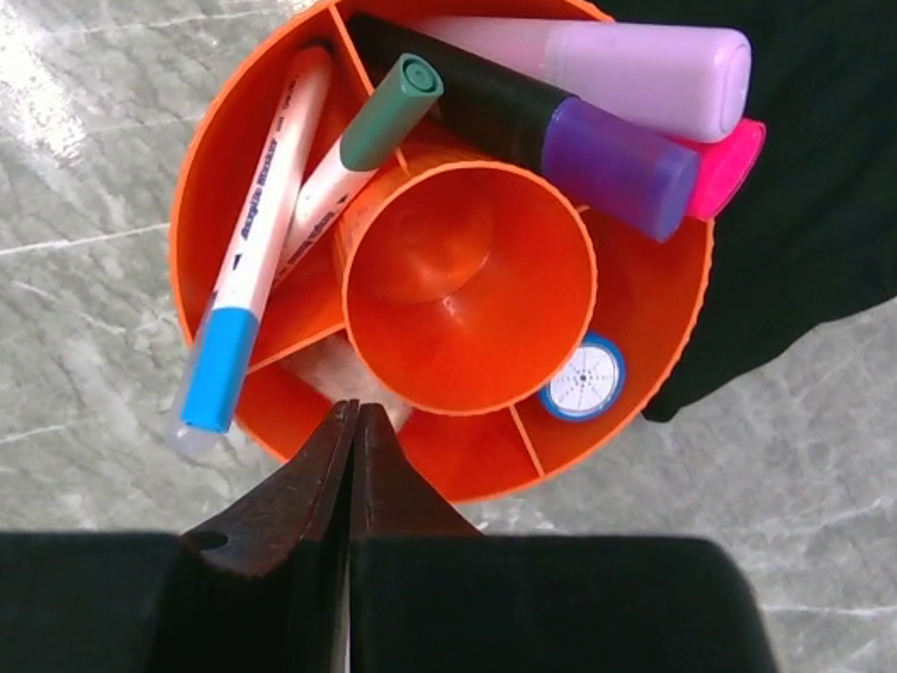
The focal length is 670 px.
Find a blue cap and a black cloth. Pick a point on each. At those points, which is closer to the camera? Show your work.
Blue cap: at (223, 356), depth ~ 16.3 cm
Black cloth: at (816, 231), depth ~ 26.5 cm
Compare the depths: 16.3 < 26.5
Answer: blue cap
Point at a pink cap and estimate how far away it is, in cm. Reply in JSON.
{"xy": [729, 158], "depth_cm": 15.3}
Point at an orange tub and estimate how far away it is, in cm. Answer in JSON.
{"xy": [479, 439], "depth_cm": 21.7}
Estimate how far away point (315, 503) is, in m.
0.088
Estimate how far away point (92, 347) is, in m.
0.274
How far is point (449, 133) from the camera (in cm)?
18.2
